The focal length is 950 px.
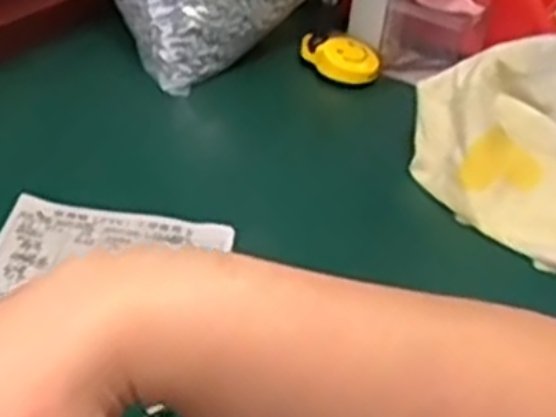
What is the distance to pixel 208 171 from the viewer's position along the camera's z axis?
25.55 inches

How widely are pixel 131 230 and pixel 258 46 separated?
0.222m

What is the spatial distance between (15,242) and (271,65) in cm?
25.5

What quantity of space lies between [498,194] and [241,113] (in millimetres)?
201

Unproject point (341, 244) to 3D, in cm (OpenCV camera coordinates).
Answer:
(4.3, 2.4, 63.2)

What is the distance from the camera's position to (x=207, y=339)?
0.253 m

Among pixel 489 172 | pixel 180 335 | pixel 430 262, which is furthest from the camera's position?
pixel 430 262

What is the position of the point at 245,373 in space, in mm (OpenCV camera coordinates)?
(-9, 45, 259)

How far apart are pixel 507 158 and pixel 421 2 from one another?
0.176 m

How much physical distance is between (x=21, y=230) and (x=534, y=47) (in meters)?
0.307

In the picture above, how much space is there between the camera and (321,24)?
0.683 m

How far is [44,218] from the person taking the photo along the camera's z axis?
0.472 m

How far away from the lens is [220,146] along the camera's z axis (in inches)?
25.31

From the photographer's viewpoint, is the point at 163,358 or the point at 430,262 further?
the point at 430,262

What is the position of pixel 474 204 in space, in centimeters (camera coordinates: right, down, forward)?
(10.4, -0.2, 50.6)

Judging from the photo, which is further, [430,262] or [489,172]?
[430,262]

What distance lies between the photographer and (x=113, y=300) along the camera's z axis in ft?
0.815

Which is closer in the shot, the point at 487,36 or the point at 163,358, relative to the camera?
the point at 163,358

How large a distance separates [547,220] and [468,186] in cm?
4.6

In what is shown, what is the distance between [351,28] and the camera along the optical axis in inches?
26.81

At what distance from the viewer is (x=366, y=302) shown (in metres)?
0.286

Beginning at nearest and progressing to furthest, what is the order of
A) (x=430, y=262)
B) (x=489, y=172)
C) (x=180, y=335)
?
(x=180, y=335), (x=489, y=172), (x=430, y=262)

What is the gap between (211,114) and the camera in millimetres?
643
